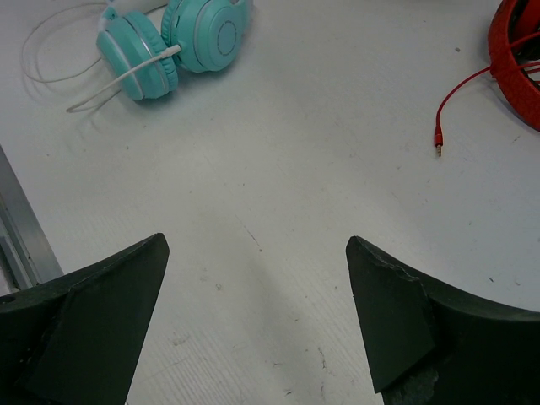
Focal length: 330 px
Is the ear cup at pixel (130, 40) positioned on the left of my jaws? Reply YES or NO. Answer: YES
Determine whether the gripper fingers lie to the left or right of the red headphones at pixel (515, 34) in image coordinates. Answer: left
